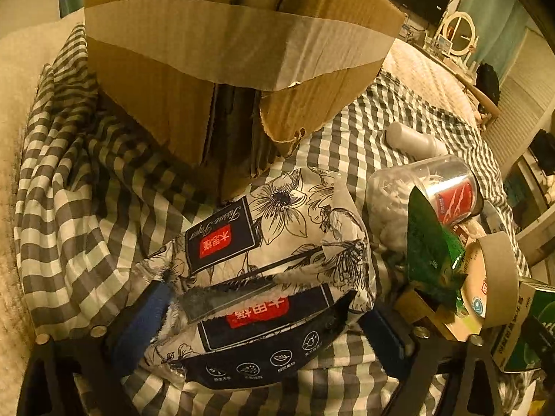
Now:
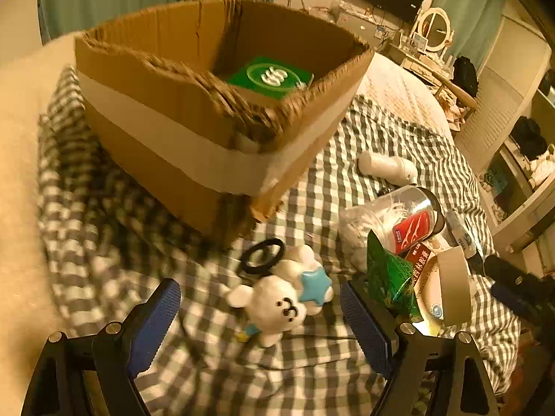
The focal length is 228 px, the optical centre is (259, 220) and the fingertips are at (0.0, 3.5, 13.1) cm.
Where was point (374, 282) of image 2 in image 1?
[417, 256]
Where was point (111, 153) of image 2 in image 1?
[105, 84]
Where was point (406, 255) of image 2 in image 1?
[451, 230]
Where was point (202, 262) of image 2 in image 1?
[190, 216]
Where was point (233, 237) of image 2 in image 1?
[234, 182]
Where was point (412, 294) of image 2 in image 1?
[460, 277]
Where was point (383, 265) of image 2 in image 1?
[433, 230]
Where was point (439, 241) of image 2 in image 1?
[475, 227]
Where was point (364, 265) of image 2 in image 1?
[400, 240]
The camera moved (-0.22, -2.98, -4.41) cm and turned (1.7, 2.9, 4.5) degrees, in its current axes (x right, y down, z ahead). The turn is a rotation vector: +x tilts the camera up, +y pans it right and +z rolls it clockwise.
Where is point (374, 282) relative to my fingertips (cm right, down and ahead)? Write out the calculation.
Match in image 1: (417, 256)
Lens distortion: too large to triangulate
Estimated depth ≈ 14.8 cm
Right of the camera ≈ 8.4 cm
Down from the camera ≈ 4.6 cm
Offset = (right, down, depth) - fingertips = (8.4, 4.6, 14.8) - (0.0, 3.5, 13.1) = (8.4, 1.1, 1.7) cm
Between the fingers? no
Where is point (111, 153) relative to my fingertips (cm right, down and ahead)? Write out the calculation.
Match in image 1: (105, 84)
Lens distortion: too large to triangulate
Estimated depth ≈ 16.3 cm
Right of the camera ≈ -12.9 cm
Down from the camera ≈ -5.9 cm
Offset = (right, down, depth) - fingertips = (-12.9, -5.9, 16.3) - (0.0, 3.5, 13.1) = (-12.9, -9.4, 3.2) cm
Between the fingers? no
